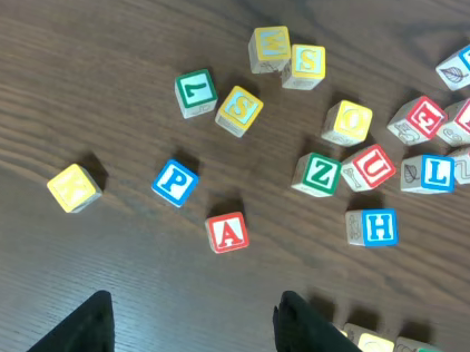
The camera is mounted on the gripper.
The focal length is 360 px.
1. If a cloth is pulled across the picture starting from the right edge, which gets covered first: the yellow cube seen at x=74, y=188 or the yellow-topped cube seen at x=304, y=71?
A. the yellow-topped cube B. the yellow cube
A
2. Which way, left or right, should a helper shove the yellow-topped cube seen at x=304, y=71, as seen by the camera, so the gap between it and the gripper shrinks?
A. left B. right
A
3. With the gripper at the image centre, which of its sides is less likely to bump the yellow cube seen at x=74, y=188, left or right?
A. left B. right
B
